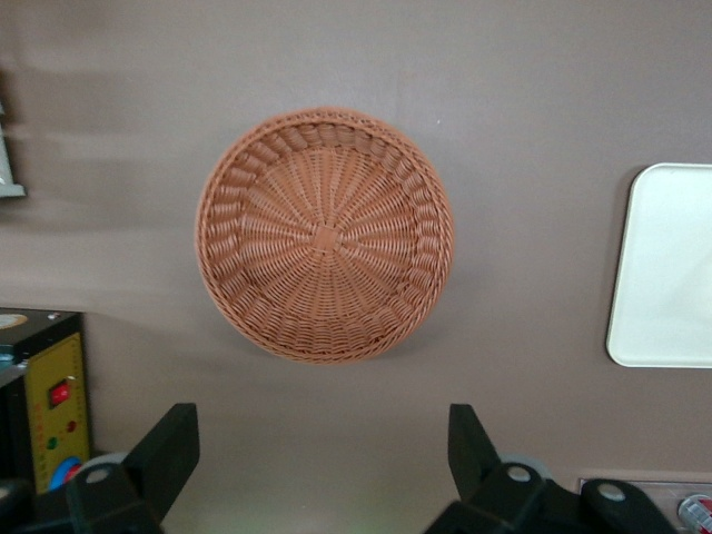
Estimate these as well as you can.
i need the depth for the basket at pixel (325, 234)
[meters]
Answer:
0.531 m
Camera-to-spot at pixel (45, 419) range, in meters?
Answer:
0.486 m
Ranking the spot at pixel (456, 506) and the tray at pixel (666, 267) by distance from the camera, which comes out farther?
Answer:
the tray at pixel (666, 267)
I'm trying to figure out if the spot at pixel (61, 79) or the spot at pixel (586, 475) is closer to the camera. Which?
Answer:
the spot at pixel (61, 79)
